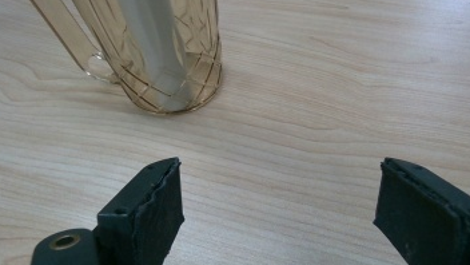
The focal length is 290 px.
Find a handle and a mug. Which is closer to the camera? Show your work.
Handle: at (68, 27), depth ≈ 18.2 cm
Mug: at (155, 34), depth ≈ 15.2 cm
Comparison: 15.2 < 18.2
Closer: mug
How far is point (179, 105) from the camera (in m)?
0.188
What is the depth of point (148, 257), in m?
0.073
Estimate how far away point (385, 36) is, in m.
0.241
